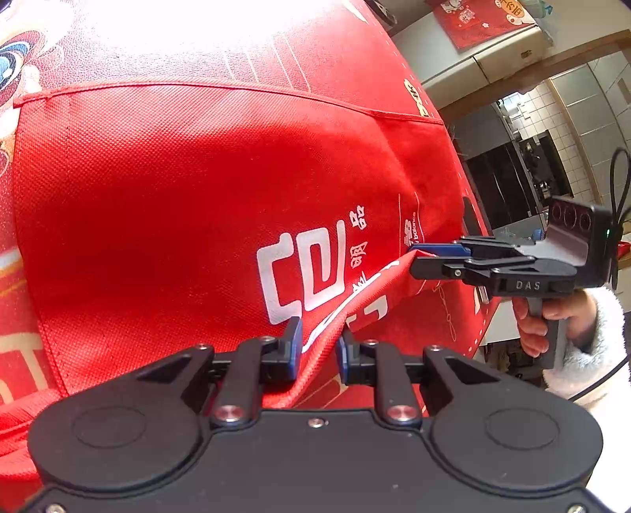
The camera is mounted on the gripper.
<question>Estimate, in the real 3D scene, the distance from the surface at (321, 444) to the surface at (488, 191). Measure in metres. Roughly is fine. Leave out the unit.</question>
<answer>3.4</answer>
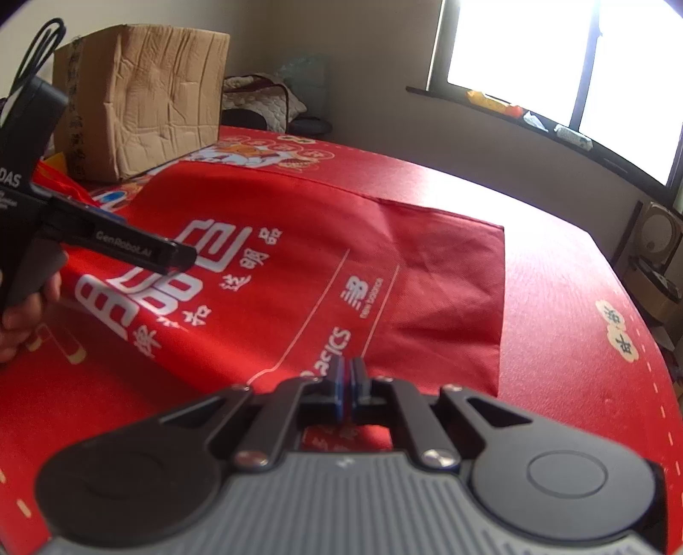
<question>Estimate, in the real 3D scene, the distance from the surface at (483, 105) to the surface at (226, 35). Measure in metres. Roughly is fine. Leave out the unit.</question>
<answer>1.1</answer>
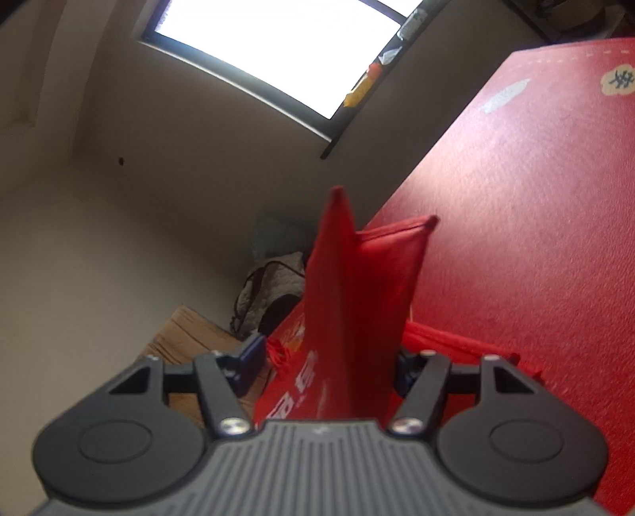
<question>Estimate, in the real 3D scene, the distance from the surface at (186, 233) to the surface at (131, 235). Measure in metres. Roughly is fine. Leave out the unit.</question>
<answer>0.3</answer>
